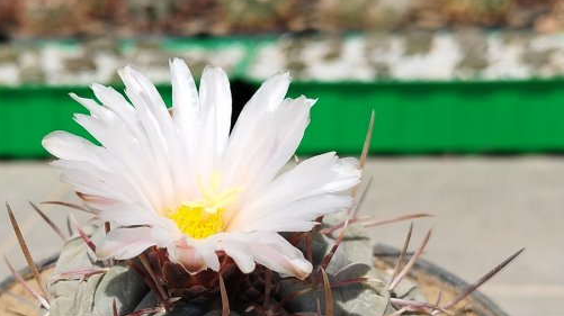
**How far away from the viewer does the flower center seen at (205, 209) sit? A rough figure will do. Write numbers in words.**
twenty-eight centimetres

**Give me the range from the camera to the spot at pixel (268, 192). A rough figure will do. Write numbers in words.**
twenty-seven centimetres

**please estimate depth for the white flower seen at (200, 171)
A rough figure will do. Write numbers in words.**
twenty-nine centimetres

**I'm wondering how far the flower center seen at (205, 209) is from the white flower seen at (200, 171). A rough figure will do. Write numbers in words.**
one centimetre

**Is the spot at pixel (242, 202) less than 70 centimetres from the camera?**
yes

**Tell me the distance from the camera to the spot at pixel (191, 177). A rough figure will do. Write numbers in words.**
twenty-eight centimetres

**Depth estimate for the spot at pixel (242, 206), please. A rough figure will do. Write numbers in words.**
twenty-eight centimetres

